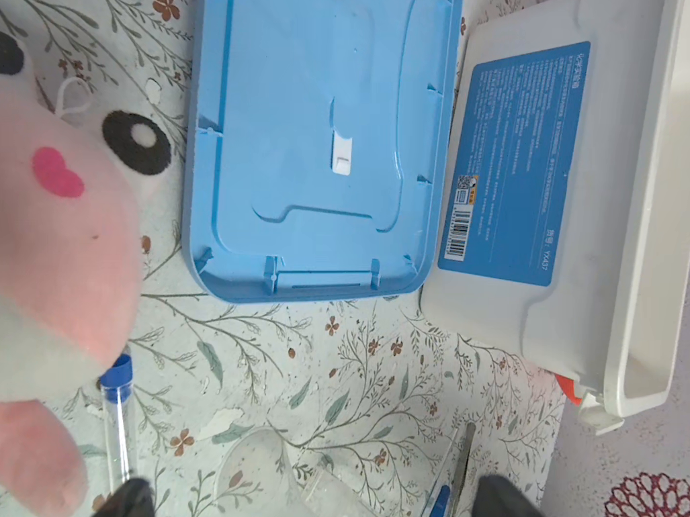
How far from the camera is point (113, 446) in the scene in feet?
0.775

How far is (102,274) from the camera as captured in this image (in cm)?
14.4

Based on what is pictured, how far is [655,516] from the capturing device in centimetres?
75.7

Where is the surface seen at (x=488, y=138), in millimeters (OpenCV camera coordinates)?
(124, -100, 402)

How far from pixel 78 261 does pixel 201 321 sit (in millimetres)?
135

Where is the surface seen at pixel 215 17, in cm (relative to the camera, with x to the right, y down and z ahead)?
(-7.2, -12.5, 24.2)

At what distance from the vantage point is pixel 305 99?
0.295 meters

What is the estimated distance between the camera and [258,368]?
30.2cm

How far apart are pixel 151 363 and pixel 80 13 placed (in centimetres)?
16.8

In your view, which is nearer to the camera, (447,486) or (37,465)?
(37,465)

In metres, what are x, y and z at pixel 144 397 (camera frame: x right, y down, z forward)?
(-0.112, 0.072, 0.246)

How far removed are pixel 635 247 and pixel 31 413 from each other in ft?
1.105

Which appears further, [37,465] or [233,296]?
[233,296]

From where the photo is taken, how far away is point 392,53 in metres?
0.354

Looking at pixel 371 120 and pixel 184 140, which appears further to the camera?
pixel 371 120

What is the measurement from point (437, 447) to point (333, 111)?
14.15 inches

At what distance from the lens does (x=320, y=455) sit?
1.183ft

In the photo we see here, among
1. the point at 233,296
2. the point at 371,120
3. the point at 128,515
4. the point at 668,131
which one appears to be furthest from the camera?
the point at 668,131

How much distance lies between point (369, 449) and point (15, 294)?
33.9 centimetres

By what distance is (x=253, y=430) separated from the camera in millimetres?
306

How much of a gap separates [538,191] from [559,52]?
0.108 m

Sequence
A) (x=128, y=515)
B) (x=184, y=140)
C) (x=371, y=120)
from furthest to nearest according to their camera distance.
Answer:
(x=371, y=120)
(x=184, y=140)
(x=128, y=515)

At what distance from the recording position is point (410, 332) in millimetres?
432
